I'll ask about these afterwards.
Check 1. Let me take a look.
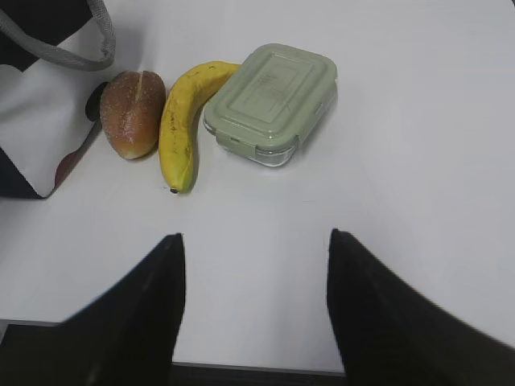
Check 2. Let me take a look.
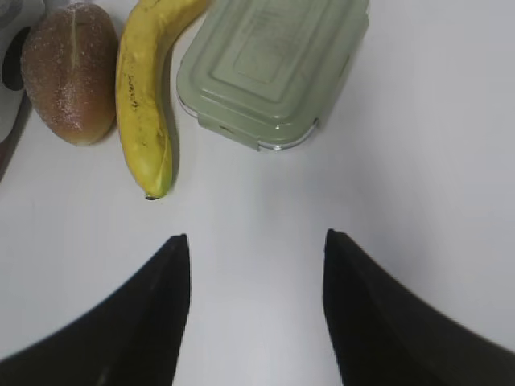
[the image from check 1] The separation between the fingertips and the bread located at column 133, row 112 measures 0.330 m.
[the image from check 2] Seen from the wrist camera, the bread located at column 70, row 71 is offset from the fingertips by 0.126 m to the left.
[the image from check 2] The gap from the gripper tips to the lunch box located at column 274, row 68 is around 0.169 m.
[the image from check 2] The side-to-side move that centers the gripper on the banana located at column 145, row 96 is 0.078 m to the left.
